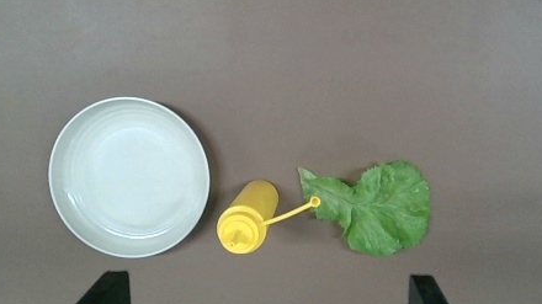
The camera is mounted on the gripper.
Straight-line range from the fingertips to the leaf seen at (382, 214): 434 millimeters.
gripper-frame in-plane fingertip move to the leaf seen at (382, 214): Right 109 millimeters, then down 112 millimeters.
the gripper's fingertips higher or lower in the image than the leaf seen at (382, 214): Lower.
